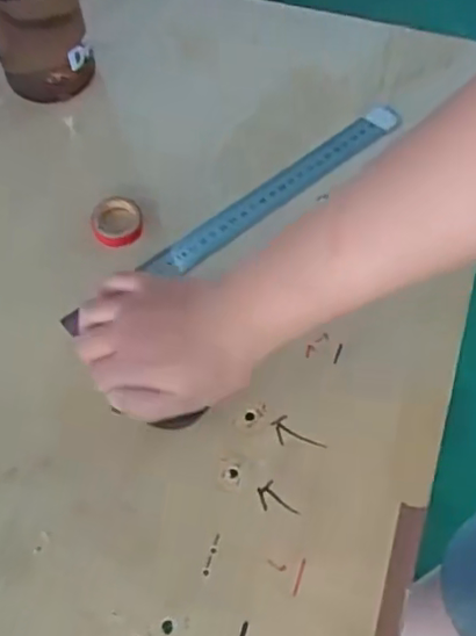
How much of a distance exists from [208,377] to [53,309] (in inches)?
6.61

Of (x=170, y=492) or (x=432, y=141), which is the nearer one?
(x=432, y=141)

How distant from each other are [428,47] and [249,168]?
0.668 ft

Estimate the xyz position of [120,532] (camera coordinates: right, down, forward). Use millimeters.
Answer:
(-71, 129, 416)

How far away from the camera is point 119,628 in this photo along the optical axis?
388mm

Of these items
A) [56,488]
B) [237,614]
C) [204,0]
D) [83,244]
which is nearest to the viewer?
[237,614]

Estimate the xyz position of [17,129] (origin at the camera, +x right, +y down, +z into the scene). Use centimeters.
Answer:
(-18.9, -16.2, 59.2)

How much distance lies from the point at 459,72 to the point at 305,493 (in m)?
0.406

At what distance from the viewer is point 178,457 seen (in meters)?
0.437

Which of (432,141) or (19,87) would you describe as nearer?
(432,141)

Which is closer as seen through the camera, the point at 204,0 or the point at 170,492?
the point at 170,492

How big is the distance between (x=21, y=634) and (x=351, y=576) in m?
0.189

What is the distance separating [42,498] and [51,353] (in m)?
0.105

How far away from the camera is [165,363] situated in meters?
0.403

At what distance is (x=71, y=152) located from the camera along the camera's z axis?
0.585 metres

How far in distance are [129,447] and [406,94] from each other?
0.390 meters

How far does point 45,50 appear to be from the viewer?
562 millimetres

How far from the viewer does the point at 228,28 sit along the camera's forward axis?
2.056 feet

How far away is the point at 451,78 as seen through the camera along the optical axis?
610 mm

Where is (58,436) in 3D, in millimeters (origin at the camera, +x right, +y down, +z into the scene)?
(-116, 77, 446)

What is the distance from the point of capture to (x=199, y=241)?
52.2cm

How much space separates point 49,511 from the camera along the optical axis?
421 mm

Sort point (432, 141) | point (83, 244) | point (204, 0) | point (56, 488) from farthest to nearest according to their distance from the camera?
point (204, 0)
point (83, 244)
point (56, 488)
point (432, 141)
